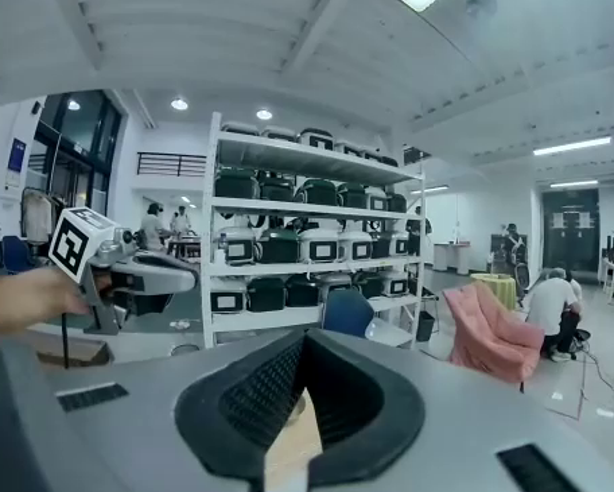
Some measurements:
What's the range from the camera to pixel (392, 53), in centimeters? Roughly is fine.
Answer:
133 centimeters
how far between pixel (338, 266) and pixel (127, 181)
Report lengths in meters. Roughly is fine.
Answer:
7.70 meters
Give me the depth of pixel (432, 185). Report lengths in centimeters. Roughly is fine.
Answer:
516 centimeters
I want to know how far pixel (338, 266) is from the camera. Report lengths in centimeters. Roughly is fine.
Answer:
152 centimeters
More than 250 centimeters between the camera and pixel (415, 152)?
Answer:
Yes
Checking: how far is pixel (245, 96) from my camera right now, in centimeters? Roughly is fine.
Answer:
175 centimeters
